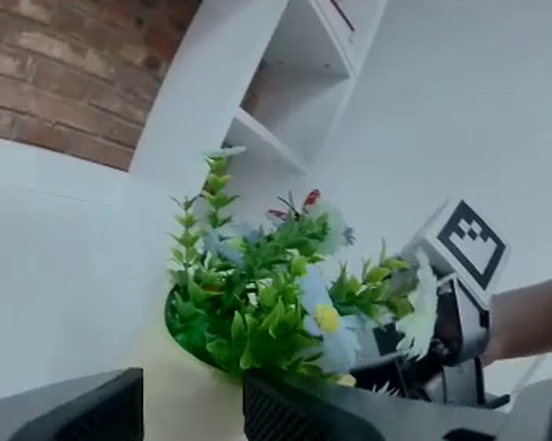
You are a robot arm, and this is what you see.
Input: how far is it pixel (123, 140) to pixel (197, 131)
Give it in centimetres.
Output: approximately 26.9 cm
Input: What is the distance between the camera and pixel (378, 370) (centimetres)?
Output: approximately 16.5 cm
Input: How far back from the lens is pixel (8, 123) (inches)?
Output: approximately 10.6 in
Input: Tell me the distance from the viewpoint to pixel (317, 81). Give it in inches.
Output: approximately 23.1 in
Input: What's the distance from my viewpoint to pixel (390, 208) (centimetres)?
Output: approximately 48.5 cm
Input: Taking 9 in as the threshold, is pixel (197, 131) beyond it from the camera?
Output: yes
